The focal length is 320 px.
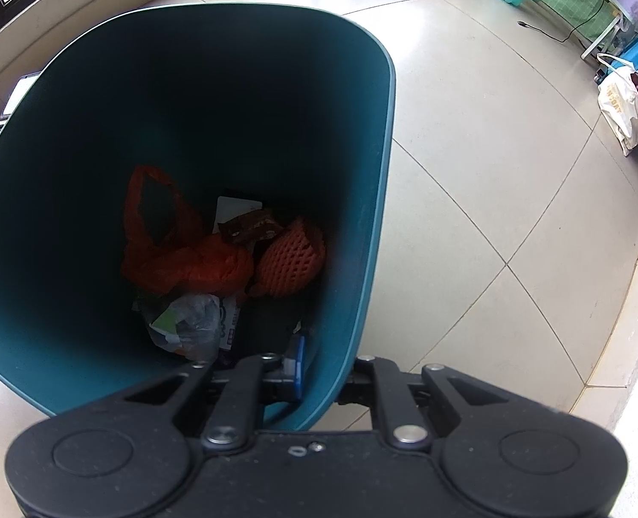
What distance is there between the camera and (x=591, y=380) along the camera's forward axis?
38.7cm

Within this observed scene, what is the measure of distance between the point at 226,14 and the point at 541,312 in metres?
0.54

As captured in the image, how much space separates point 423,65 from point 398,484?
700mm

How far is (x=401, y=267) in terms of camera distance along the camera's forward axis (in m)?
0.41

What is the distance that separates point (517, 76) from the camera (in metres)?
0.59

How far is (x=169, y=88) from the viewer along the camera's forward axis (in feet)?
0.68

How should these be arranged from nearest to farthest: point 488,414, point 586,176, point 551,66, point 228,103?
point 488,414
point 228,103
point 586,176
point 551,66

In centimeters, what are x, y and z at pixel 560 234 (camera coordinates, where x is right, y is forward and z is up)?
(44.1, 46.1, 5.0)

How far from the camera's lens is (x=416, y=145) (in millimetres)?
476

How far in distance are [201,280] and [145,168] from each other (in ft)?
0.40

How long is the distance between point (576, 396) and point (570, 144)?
0.56 m

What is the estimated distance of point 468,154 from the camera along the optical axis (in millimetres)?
484

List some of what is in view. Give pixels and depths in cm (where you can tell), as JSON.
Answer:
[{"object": "teal trash bin", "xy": [381, 192]}, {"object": "orange foam net", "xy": [291, 264]}, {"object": "white tote bag", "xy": [622, 102]}, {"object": "orange plastic bag", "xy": [184, 264], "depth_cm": 28.5}]

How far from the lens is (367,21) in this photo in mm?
581

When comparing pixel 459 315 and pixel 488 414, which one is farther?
pixel 459 315

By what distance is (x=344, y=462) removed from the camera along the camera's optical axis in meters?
0.05

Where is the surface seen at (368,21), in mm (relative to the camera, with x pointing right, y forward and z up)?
(108, 582, 554)
